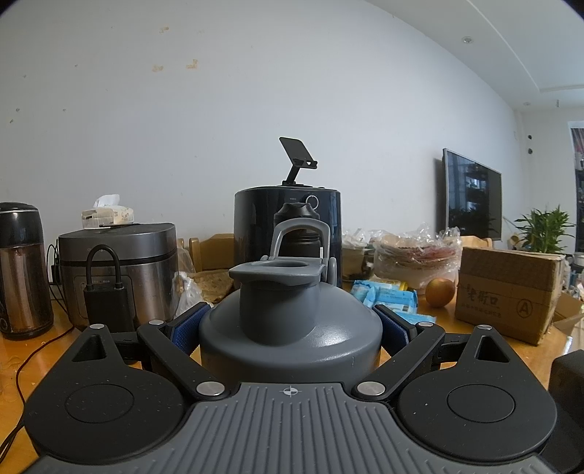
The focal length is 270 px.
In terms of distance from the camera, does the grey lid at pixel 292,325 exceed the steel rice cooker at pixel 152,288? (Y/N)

N

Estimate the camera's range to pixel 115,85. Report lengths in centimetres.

73.5 cm from the camera.

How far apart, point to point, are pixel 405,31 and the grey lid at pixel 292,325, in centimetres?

Looks like 204.6 cm.

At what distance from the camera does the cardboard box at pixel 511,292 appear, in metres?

0.402 m.

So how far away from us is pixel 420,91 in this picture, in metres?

The camera is 1.353 m from pixel 420,91.

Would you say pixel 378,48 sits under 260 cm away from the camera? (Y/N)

Y

